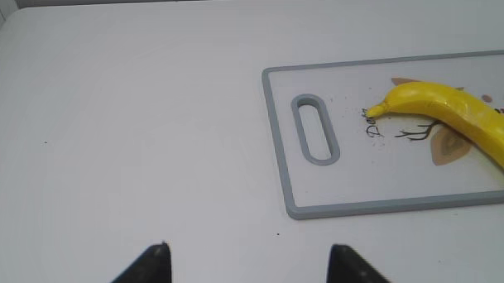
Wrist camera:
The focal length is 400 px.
- How far are the pincers' tips from the board seen at (282, 146)?
- roughly 32.8 centimeters
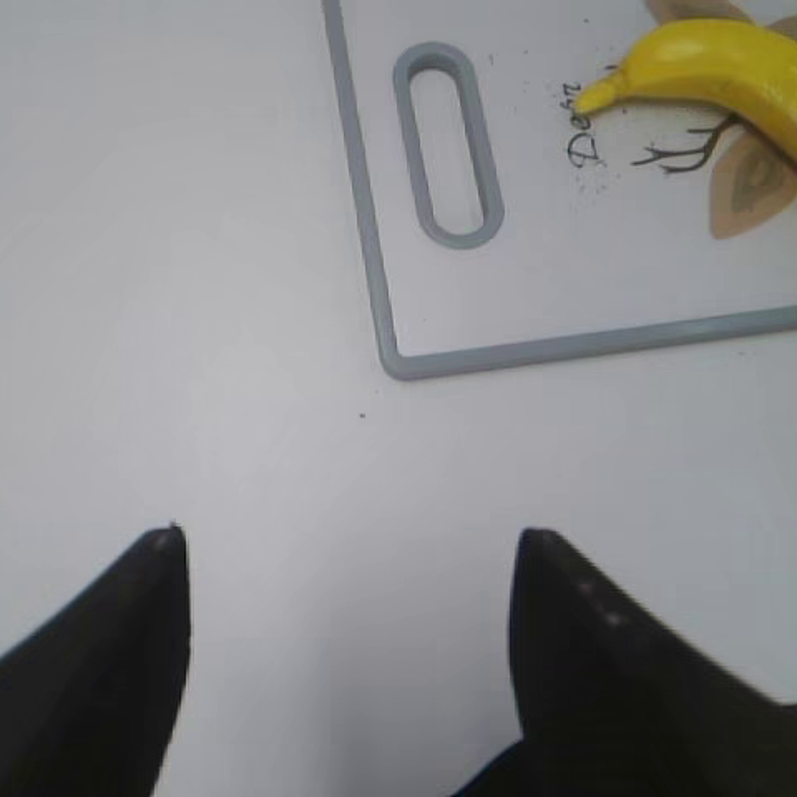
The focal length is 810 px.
- How far are the pincers' tips from the board seen at (565, 349)?
- roughly 26.2 centimeters
